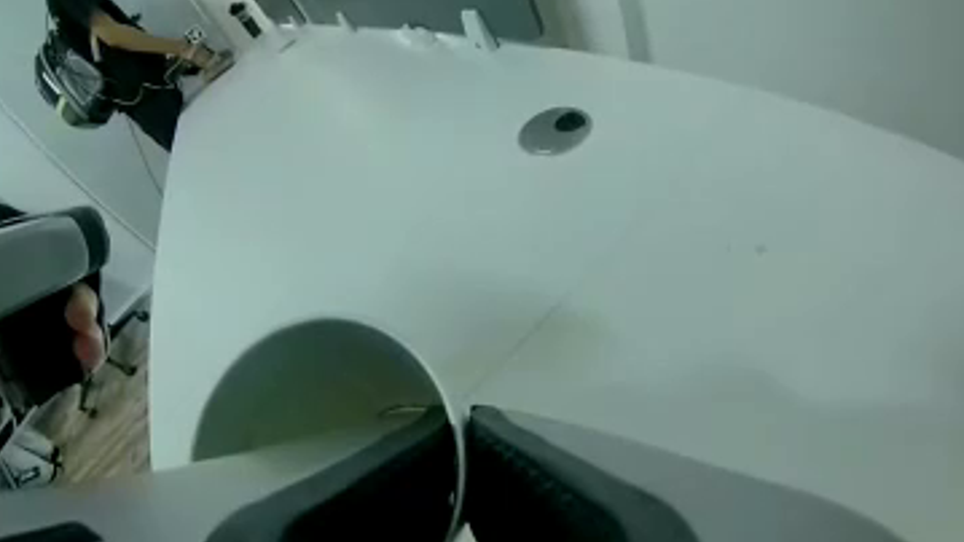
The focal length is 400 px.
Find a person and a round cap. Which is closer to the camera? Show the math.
Person: at (108, 46), depth ≈ 118.9 cm
Round cap: at (554, 132), depth ≈ 33.1 cm
Compare the depths: 33.1 < 118.9
Closer: round cap
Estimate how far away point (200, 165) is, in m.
0.76
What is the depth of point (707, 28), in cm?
33.3
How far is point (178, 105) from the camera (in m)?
1.44
